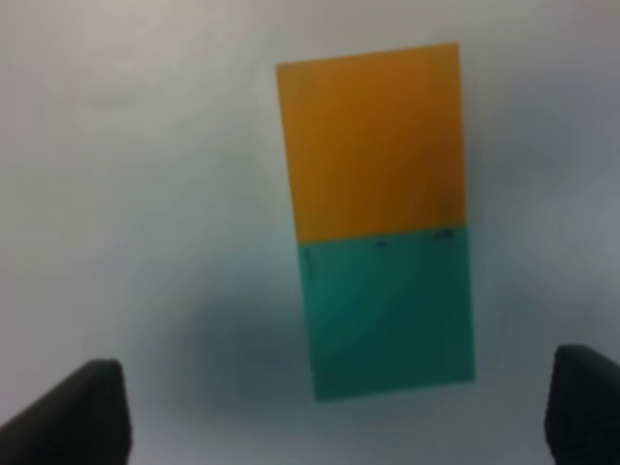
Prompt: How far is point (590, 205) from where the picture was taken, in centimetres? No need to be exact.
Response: 17 cm

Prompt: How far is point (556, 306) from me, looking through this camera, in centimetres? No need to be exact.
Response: 18 cm

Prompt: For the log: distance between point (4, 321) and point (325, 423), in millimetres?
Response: 98 mm

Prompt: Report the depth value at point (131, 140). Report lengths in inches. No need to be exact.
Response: 6 in

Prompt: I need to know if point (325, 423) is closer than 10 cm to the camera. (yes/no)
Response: no

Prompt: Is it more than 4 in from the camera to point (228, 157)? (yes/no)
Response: yes

